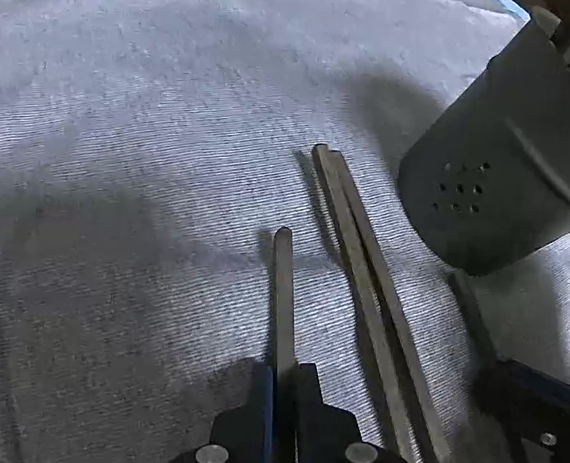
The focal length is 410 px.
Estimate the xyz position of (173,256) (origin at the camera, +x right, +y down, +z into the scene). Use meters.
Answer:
(-0.038, 0.008, 0.133)

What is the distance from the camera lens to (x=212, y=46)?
18.6 centimetres

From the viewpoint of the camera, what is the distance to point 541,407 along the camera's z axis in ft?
0.392

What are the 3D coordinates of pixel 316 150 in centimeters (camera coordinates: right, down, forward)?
(1.3, -3.4, 16.7)

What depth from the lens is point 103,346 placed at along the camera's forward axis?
11.3cm

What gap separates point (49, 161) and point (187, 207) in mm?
57

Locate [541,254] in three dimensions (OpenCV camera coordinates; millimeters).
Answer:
(149, 10, 202)

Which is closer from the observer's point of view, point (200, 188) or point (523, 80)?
point (523, 80)

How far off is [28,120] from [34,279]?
0.227 feet

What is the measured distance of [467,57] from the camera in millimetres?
282

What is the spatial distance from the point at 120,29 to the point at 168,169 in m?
0.092

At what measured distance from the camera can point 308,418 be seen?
0.090 metres

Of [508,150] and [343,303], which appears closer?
[508,150]

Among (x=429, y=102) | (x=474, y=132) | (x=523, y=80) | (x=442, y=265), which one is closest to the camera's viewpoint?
(x=523, y=80)

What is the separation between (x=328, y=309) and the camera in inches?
5.60

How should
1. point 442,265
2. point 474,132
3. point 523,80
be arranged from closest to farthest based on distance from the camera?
point 523,80
point 474,132
point 442,265

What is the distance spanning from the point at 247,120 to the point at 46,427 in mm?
140

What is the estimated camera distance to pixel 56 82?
0.489 ft

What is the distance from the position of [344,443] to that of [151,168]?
0.115 meters

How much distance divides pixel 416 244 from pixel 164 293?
10.7cm

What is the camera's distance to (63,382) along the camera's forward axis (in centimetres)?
10.3

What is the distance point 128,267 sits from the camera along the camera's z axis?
12.6cm

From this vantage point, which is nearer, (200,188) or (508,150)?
(508,150)
